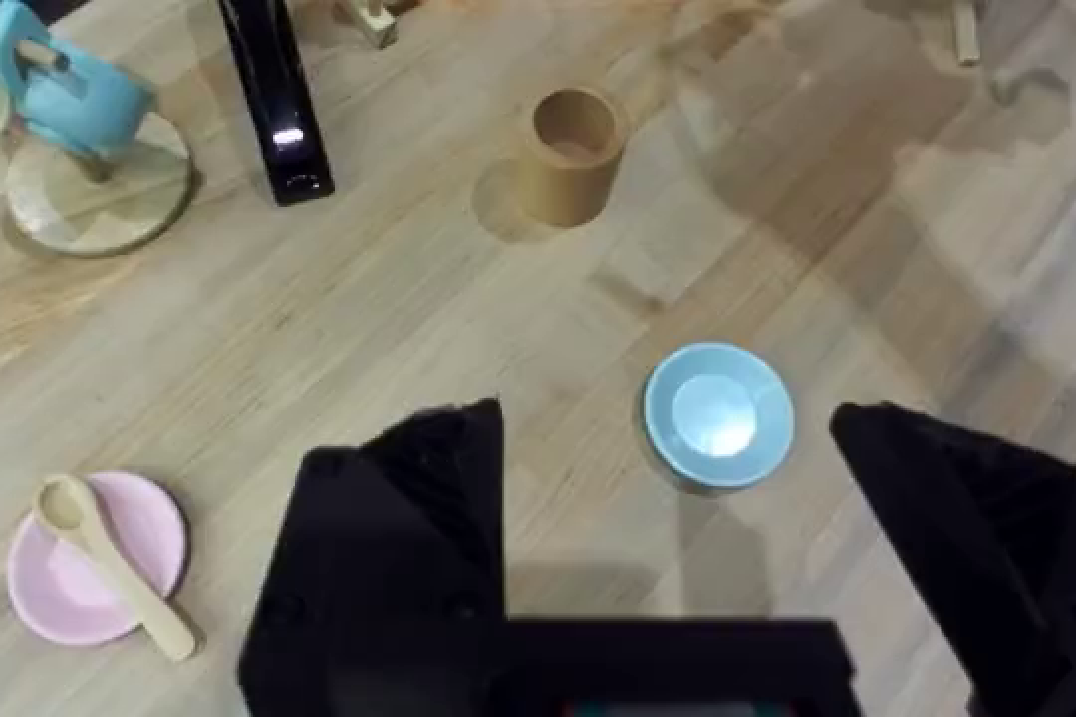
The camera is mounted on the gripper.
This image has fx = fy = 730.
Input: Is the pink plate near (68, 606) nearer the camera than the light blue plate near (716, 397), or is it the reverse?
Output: pink plate
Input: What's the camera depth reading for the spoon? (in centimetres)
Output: 34.1
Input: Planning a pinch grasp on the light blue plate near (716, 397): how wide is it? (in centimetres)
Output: 8.0
